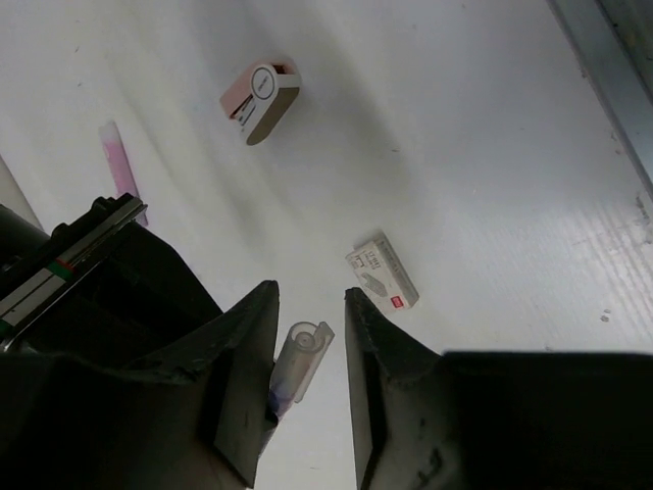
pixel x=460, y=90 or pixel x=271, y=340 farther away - Pixel x=460, y=90
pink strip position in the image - x=120, y=168
